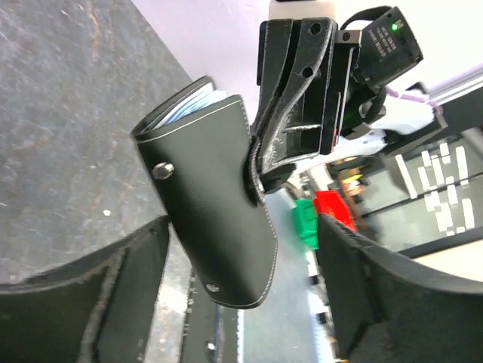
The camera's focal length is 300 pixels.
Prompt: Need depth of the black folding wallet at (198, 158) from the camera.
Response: roughly 5.5 in

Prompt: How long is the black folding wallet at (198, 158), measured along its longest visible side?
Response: roughly 4.7 in

